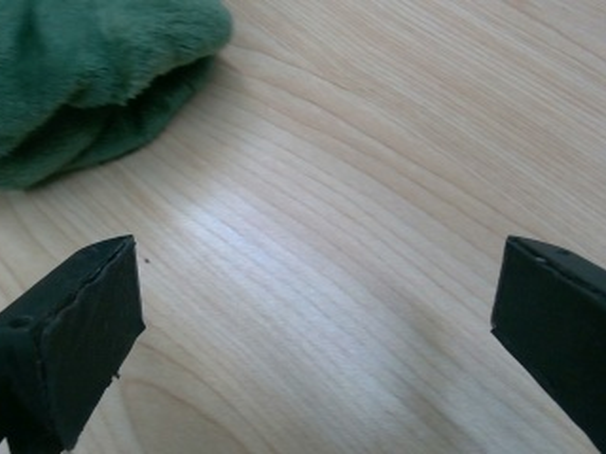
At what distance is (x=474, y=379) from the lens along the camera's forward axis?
4.87 inches

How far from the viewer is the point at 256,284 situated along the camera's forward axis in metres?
0.13

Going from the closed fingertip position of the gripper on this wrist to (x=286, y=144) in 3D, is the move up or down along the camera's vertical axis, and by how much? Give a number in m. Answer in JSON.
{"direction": "up", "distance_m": 0.038}

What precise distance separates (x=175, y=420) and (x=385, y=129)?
124 mm

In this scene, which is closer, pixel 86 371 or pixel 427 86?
pixel 86 371

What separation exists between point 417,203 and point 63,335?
0.390 feet

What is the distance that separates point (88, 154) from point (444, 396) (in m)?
0.14

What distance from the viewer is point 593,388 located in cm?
6.9

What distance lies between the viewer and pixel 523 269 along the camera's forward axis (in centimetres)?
8.5

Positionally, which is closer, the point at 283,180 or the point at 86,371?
the point at 86,371

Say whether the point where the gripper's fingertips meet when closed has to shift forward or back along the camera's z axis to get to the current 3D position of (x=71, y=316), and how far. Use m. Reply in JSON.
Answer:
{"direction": "back", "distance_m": 0.049}

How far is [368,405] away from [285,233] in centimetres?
6.0

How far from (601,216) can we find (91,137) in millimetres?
180

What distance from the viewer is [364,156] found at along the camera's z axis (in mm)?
155

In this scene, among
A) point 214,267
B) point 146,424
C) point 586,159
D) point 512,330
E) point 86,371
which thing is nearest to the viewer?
point 86,371

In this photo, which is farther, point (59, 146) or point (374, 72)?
point (374, 72)

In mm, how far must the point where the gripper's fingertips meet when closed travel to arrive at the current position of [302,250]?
27

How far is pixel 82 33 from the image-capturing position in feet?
0.40

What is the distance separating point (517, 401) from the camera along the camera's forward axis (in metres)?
0.12

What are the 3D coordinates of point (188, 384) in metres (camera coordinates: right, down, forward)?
(-0.034, 0.047, 0.120)

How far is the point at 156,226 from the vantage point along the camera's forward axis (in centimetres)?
14.1

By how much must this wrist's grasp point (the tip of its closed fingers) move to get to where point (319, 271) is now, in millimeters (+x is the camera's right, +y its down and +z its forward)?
(2, 8, 23)

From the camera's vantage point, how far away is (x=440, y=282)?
13.6cm

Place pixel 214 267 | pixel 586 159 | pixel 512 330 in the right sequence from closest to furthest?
pixel 512 330
pixel 214 267
pixel 586 159

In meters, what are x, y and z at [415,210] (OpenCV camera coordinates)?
(0.039, -0.006, 0.147)

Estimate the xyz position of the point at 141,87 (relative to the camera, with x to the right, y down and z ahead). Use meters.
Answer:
(-0.054, -0.047, 0.134)

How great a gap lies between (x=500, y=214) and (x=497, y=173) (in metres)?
0.02
